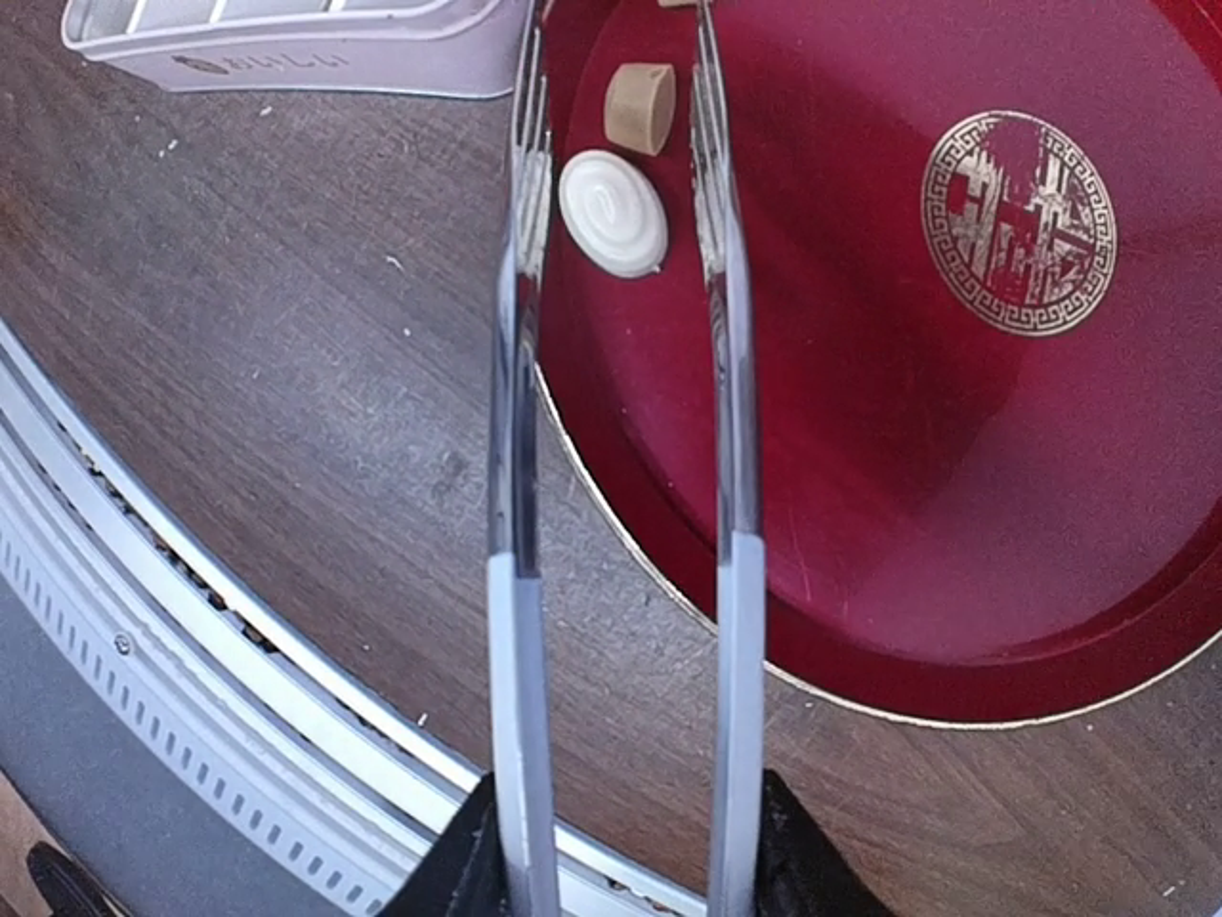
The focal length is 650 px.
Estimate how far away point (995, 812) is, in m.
0.19
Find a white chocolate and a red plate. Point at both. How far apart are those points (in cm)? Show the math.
White chocolate: at (613, 211), depth ~ 16.5 cm
Red plate: at (982, 182), depth ~ 16.0 cm
Difference across the image ~ 11.0 cm
Depth difference = 16.5 - 16.0 = 0.5 cm
Distance = sqrt(difference across the image**2 + depth difference**2) = sqrt(11.0**2 + 0.5**2) = 11.0 cm
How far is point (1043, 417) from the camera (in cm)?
16.8
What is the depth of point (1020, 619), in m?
0.18
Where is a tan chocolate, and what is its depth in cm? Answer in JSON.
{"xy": [638, 113], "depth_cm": 15.4}
